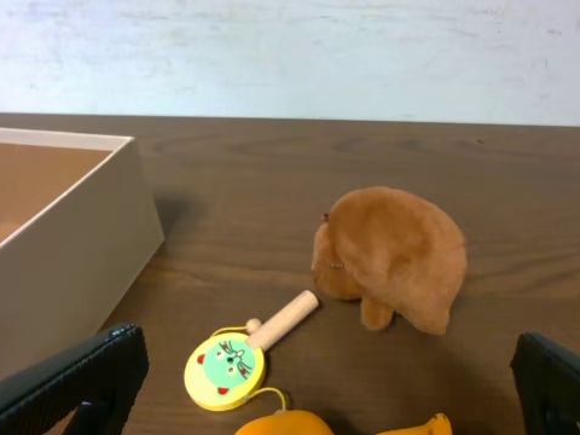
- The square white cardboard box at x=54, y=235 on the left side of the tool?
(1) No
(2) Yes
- 2
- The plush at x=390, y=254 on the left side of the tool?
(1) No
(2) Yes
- 1
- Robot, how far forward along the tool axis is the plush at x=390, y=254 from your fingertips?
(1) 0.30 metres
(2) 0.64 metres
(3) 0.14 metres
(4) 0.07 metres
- 3
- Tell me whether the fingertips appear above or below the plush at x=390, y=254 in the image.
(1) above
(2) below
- 2
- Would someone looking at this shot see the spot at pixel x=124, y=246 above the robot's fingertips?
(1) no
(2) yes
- 2
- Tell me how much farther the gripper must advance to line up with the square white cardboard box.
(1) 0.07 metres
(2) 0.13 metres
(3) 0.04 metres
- 2
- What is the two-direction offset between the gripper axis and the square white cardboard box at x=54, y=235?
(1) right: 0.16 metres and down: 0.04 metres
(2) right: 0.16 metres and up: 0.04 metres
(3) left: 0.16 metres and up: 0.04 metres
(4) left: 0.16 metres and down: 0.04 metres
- 4
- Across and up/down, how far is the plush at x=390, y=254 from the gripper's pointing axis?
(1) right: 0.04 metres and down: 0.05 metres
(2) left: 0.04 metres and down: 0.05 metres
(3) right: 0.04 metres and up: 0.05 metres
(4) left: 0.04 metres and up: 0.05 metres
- 1
